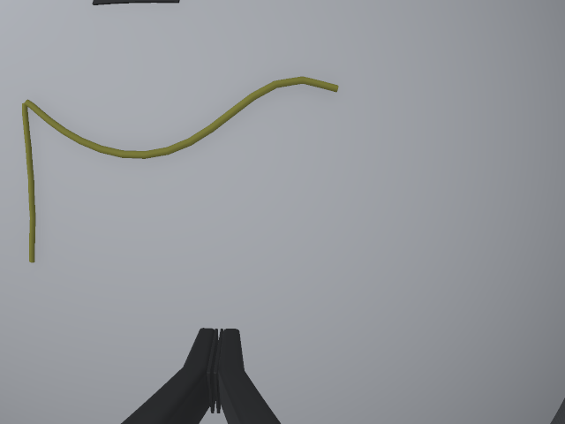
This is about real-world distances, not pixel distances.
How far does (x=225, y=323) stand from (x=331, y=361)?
79mm

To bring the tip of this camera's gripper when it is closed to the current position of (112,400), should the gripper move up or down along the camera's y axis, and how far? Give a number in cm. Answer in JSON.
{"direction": "down", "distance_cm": 10.2}

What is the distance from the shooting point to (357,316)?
0.185 metres

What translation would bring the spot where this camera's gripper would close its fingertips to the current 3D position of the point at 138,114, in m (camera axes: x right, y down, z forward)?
(-0.060, -0.104, 0.053)

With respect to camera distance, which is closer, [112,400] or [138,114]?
[138,114]

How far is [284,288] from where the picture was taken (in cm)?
17.5

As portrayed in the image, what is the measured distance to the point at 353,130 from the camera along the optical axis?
166 mm

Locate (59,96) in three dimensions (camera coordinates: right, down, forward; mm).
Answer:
(-137, -73, 140)

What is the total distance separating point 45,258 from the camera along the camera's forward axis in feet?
0.503

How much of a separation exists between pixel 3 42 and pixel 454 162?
0.335 metres

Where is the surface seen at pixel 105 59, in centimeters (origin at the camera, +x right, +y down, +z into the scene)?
(-10.4, -9.3, 14.1)

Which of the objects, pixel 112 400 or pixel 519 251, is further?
pixel 519 251

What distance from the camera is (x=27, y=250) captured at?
15.1cm

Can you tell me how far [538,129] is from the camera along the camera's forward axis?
0.186 meters

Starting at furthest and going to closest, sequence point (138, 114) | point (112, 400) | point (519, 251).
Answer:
point (519, 251), point (112, 400), point (138, 114)

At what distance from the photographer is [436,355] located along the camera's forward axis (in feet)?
0.662

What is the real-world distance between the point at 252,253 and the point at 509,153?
207mm

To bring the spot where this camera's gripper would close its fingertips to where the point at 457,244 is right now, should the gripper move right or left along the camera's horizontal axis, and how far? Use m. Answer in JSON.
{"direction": "right", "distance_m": 0.146}

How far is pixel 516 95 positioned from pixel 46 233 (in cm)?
36.2

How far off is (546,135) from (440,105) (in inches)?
5.25

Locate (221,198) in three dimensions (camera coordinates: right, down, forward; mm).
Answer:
(-34, -8, 163)

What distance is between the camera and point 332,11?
15.4cm

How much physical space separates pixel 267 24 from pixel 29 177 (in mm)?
176

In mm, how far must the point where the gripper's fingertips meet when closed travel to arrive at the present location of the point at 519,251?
247

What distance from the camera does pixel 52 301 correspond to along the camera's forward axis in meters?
0.158

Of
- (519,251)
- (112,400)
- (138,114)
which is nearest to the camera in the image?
(138,114)
